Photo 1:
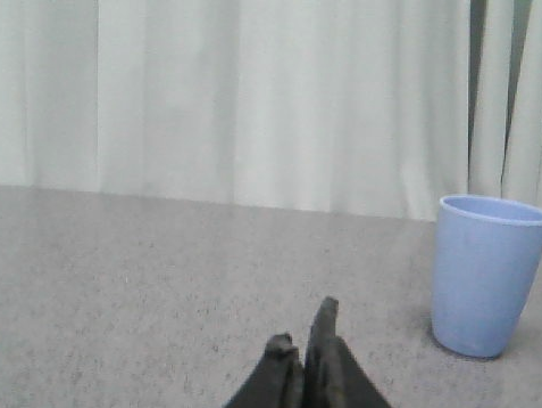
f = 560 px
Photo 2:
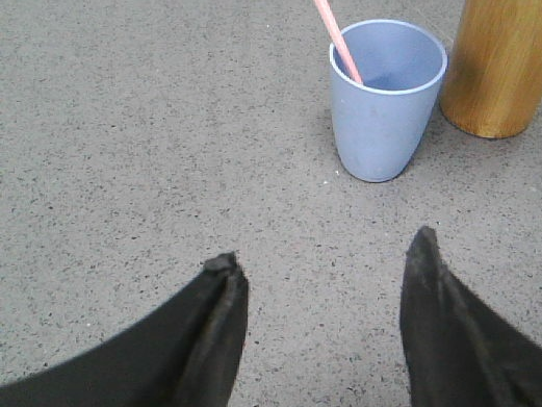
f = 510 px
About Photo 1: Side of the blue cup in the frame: right.
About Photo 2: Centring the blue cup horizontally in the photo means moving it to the left.
